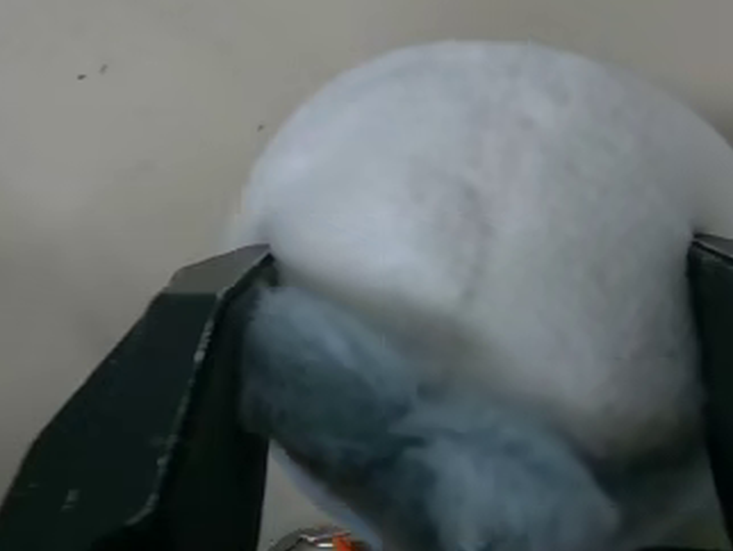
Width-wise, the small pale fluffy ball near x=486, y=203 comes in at 0.057 m.
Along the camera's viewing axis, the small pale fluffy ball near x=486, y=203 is 0.087 m out.
